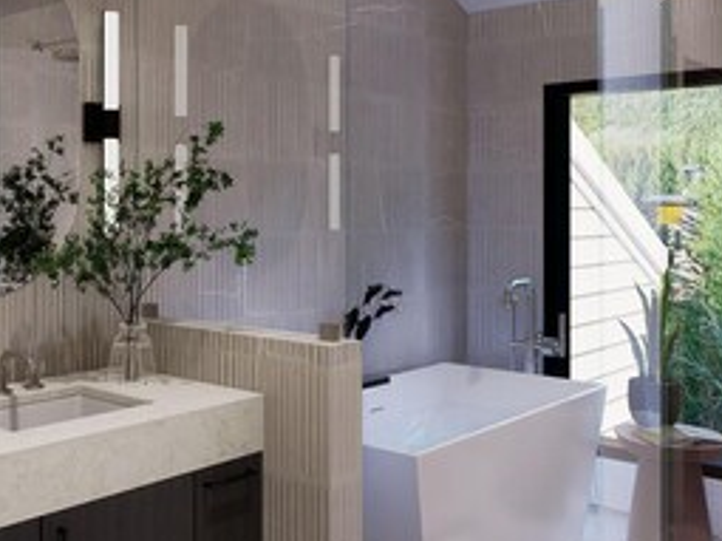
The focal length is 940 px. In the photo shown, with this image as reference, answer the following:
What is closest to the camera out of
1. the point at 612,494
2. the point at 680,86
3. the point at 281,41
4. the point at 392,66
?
the point at 680,86

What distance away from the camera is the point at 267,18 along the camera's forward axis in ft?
9.77

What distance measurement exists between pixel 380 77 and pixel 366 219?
695 millimetres

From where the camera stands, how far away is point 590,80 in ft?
15.7

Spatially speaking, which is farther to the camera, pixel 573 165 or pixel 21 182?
pixel 573 165

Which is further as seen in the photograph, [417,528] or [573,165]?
[573,165]

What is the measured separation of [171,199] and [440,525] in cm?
141

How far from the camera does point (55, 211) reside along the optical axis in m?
2.86

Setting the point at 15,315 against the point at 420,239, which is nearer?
the point at 15,315

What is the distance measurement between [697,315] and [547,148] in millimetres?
2639

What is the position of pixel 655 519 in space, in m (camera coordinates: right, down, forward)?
(0.78, 0.67, 2.68)

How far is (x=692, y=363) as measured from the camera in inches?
95.4

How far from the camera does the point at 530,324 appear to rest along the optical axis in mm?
4869

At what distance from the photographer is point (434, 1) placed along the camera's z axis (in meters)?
4.88

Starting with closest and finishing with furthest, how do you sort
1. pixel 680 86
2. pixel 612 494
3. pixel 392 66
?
pixel 680 86
pixel 612 494
pixel 392 66

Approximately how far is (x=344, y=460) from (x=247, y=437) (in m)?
0.27

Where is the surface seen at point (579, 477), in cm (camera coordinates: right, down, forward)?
(87, 85, 404)

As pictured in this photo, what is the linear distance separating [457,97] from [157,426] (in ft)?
10.6

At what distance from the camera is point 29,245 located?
9.02 feet

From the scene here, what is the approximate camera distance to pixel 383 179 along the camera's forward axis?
4.46 metres

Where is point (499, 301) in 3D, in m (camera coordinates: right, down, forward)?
(0.69, 0.16, 5.01)

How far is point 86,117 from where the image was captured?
295 cm

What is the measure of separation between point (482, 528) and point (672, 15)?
6.14ft
